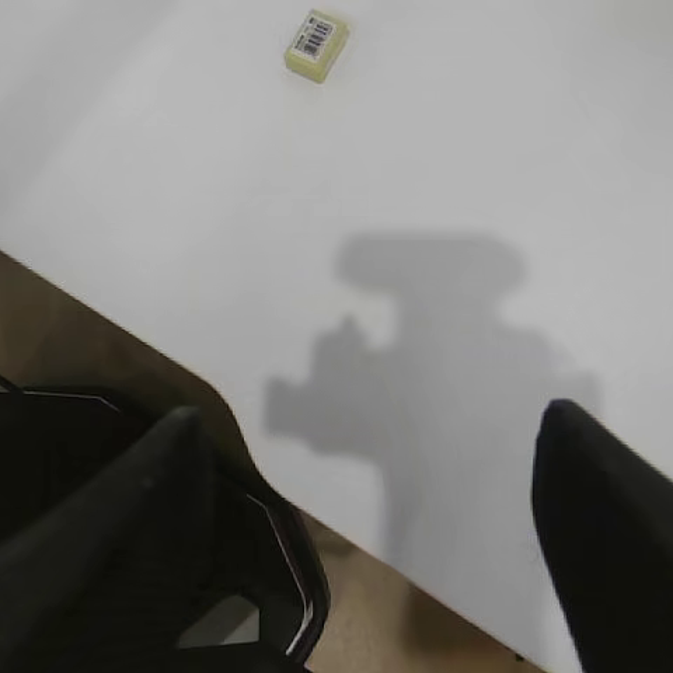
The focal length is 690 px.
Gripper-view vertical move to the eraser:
up
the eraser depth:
349 mm
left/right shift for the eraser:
left 26 mm
